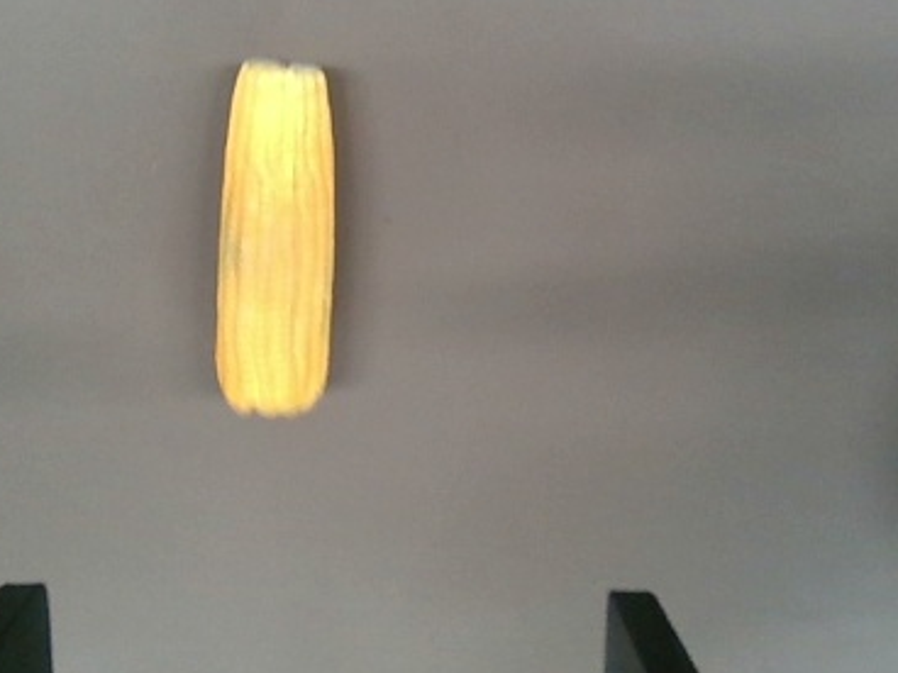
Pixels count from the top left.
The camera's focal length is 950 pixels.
Question: Tell me how to nudge the arm so it's aiming right at the corn at pixel column 276, row 210. Reply in plain English.
Answer: Move 4 cm left and 6 cm up.

Question: Give the along-axis distance from the fingertip plane to the corn at pixel column 276, row 210. Reply in plain English.
Answer: Approx. 23 cm.

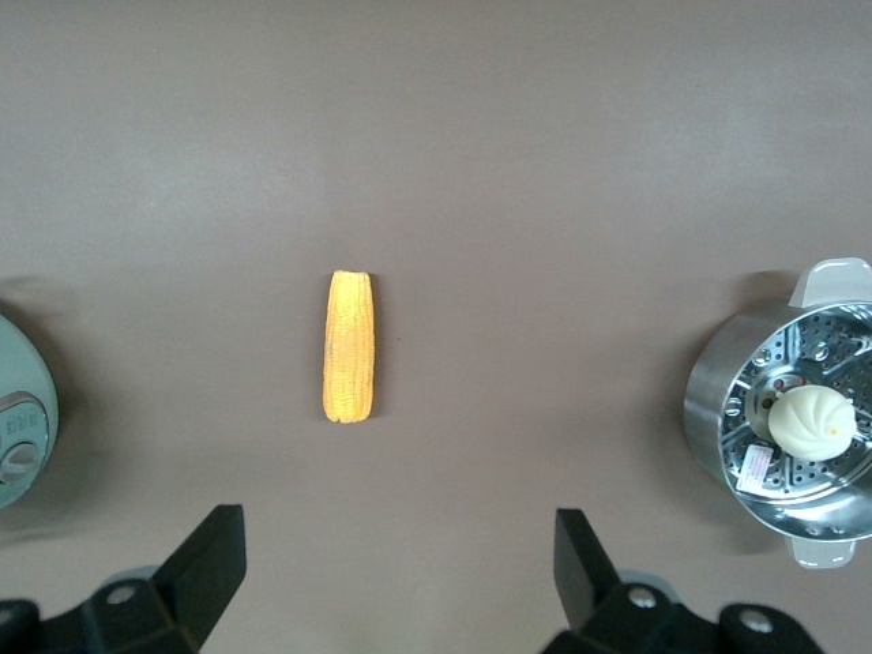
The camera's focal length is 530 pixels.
Question: Tell me how to nudge the arm so it's aiming right at the corn at pixel column 349, row 341. Reply in plain English.
Answer: Move 7 cm left and 1 cm up.

Question: Give the along-axis distance from the fingertip plane to the corn at pixel column 349, row 341. Reply in plain English.
Answer: Approx. 36 cm.

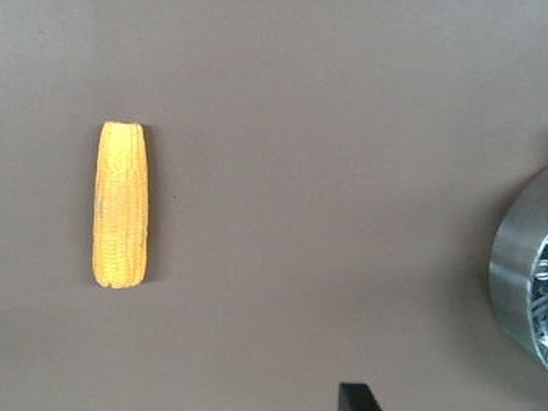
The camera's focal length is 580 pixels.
Question: Give the along-axis distance from the fingertip plane to the corn at pixel column 120, row 232. Reply in plain English.
Answer: Approx. 36 cm.

